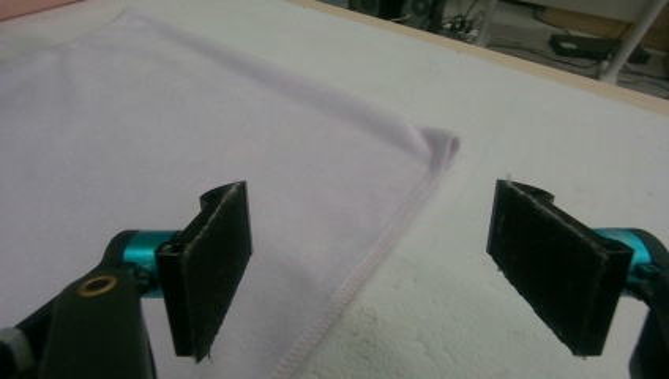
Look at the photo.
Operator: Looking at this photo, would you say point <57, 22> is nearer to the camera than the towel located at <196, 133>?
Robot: Nope
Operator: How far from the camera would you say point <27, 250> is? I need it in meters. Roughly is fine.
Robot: 0.18 m
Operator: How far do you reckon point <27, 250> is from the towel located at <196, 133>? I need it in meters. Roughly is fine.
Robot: 0.12 m
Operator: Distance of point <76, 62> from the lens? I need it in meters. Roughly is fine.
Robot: 0.31 m
